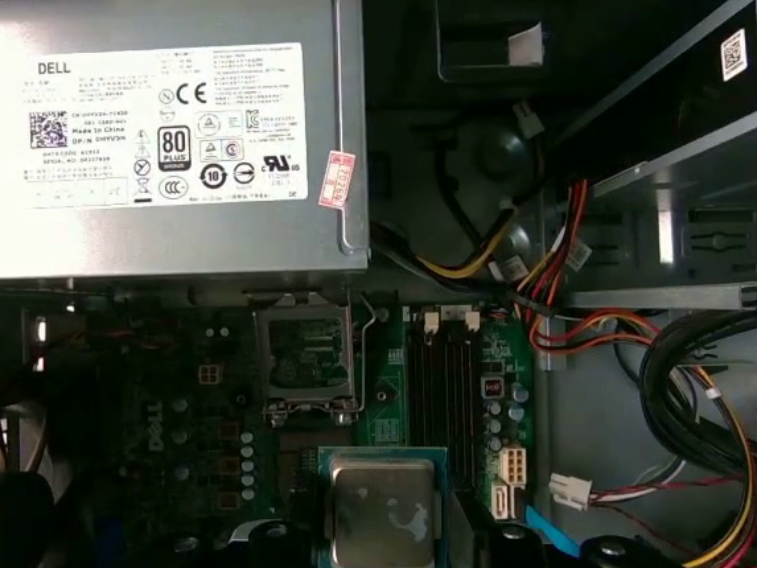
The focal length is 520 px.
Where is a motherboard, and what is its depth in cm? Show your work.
Location: (233, 404)
Edge pixels: (102, 448), (531, 448)
Size in the image = 531 - 102 = 429 px
True size ≈ 22.9 cm
Distance from the camera = focal length · true size / size in the image = 520 · 22.9 / 429 = 27.8 cm
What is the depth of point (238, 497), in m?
0.27
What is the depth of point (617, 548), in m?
0.10
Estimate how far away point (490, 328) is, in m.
0.28
